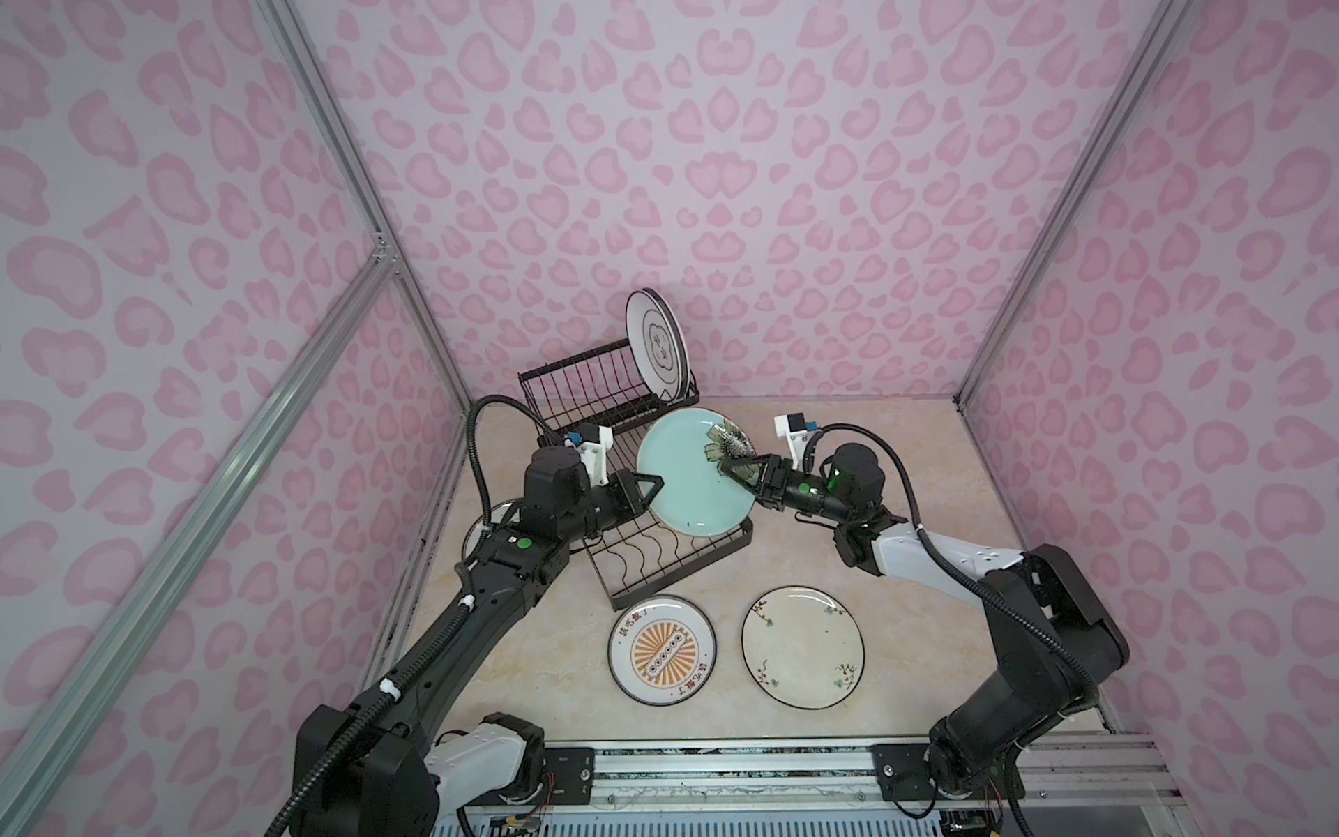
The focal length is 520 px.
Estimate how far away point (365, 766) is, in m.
0.451
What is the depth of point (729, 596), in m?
0.928
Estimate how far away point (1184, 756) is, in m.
0.728
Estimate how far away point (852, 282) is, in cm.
104.1
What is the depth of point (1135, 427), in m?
0.812
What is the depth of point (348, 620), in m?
0.863
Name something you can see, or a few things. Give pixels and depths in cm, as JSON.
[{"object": "aluminium base rail", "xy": [876, 786], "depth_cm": 74.1}, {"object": "cream floral rim plate", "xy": [803, 647], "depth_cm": 86.1}]
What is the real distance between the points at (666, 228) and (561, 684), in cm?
80.9
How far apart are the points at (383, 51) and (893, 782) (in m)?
1.273
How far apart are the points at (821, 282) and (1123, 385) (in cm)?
53.0
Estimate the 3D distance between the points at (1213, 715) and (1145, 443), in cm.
37.6
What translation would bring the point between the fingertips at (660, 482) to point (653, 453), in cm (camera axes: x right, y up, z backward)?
-1.0, 4.3, 0.3
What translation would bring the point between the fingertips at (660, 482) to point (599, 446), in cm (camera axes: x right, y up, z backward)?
-8.1, 5.3, 5.7
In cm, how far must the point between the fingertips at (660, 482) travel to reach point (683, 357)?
20.6
